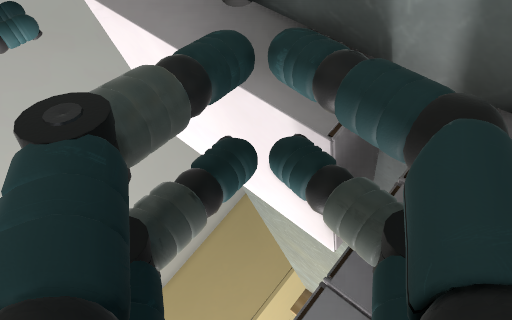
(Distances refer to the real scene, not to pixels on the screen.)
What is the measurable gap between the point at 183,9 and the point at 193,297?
1770 mm

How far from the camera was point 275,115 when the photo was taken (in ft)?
0.635

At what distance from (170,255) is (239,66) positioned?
0.175ft

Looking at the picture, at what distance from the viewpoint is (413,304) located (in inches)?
2.09

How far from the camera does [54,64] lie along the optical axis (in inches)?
41.29

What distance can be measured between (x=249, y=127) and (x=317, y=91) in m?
0.137

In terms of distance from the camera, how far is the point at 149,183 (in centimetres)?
151.1

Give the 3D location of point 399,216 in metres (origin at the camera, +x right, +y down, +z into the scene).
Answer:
(0.037, 0.015, 0.104)

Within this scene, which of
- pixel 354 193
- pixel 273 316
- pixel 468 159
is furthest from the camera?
pixel 273 316

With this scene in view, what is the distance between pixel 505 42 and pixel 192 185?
0.117 m

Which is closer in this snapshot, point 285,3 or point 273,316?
point 285,3

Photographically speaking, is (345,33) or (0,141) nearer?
(345,33)

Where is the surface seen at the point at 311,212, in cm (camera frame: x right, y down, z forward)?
(3.9, 3.7, 28.4)

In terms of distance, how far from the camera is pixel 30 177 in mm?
63

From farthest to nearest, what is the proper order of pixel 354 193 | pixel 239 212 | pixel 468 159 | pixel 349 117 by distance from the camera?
pixel 239 212 → pixel 354 193 → pixel 349 117 → pixel 468 159

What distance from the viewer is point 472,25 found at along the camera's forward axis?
0.143m

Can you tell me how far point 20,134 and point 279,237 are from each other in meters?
0.737

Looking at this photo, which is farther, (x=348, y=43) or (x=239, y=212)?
(x=239, y=212)

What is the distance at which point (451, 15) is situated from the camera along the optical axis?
0.146 m

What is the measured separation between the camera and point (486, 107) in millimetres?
74

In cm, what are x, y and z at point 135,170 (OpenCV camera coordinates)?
(-42.6, 3.7, 142.9)

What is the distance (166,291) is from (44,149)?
1955 millimetres

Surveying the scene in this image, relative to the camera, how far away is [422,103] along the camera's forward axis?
7.8 cm
